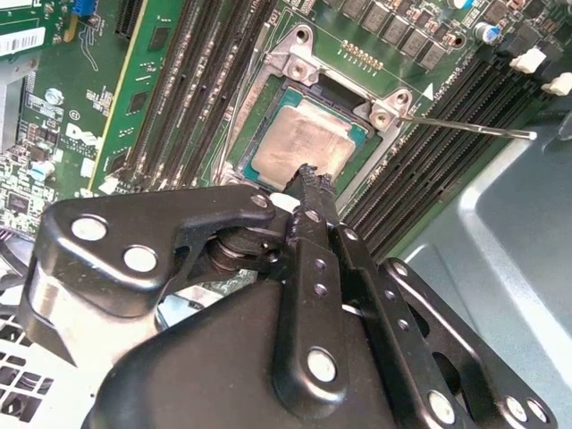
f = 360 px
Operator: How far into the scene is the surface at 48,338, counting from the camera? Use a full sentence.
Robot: Relative to the camera, the surface at 48,338 sits at a depth of 7.1 centimeters.
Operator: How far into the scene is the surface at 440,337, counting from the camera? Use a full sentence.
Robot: Relative to the camera, the surface at 440,337 sits at a depth of 10.0 centimeters.
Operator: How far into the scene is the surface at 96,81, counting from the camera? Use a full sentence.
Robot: Relative to the camera, the surface at 96,81 sits at a depth of 16.9 centimeters.
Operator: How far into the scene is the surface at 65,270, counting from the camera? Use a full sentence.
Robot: Relative to the camera, the surface at 65,270 sits at a depth of 6.2 centimeters.
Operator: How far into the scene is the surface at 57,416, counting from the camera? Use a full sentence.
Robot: Relative to the camera, the surface at 57,416 sits at a depth of 22.0 centimeters.
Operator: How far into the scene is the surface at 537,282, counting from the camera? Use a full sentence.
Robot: Relative to the camera, the surface at 537,282 sits at a depth of 14.4 centimeters.
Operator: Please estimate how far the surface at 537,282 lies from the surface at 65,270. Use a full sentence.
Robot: The vector from the surface at 537,282 to the surface at 65,270 has a length of 16.6 centimeters.
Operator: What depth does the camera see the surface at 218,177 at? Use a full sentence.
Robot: The surface at 218,177 lies at roughly 19.3 centimeters from the camera.
